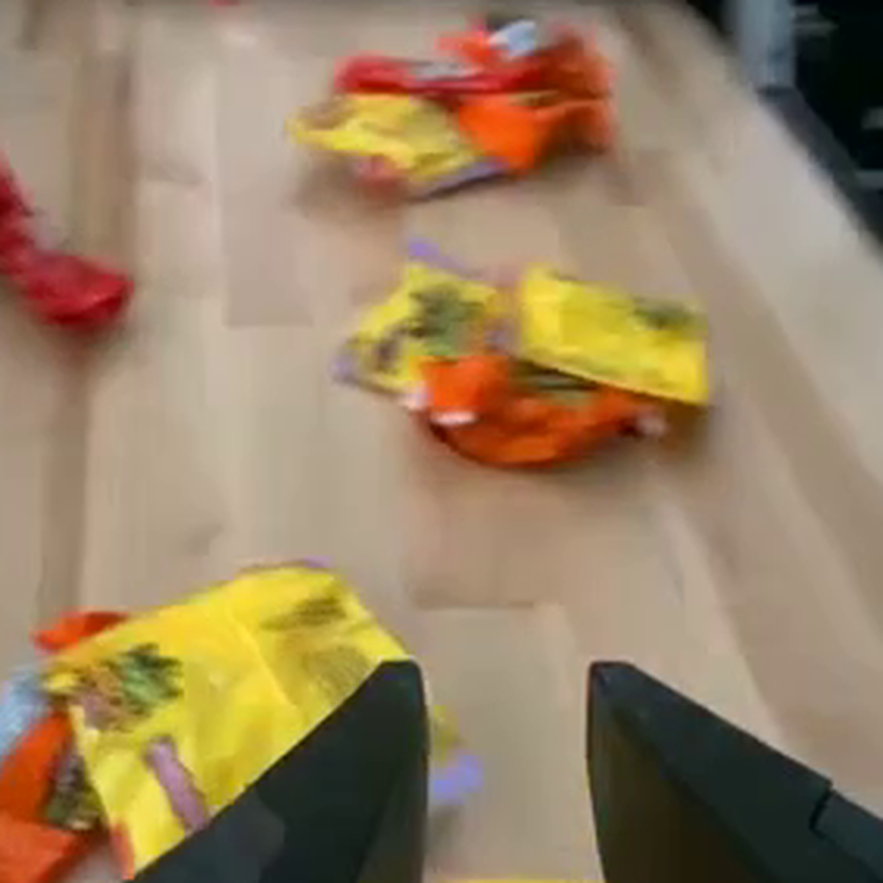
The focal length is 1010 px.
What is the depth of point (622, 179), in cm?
44.0
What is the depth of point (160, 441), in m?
0.304
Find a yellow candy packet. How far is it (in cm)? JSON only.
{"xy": [613, 335], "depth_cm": 34.7}
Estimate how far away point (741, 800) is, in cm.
7.3
